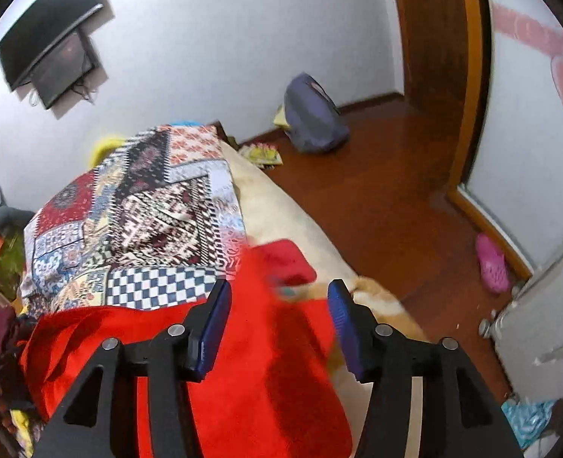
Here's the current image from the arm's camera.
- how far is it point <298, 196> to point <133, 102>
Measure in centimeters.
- 104.9 centimeters
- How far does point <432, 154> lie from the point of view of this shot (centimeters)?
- 104.1 centimeters
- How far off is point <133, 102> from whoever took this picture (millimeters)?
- 943 millimeters
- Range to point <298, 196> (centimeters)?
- 106.3 centimeters
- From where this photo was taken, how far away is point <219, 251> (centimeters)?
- 38.0 centimeters
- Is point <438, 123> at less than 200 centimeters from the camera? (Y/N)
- Y
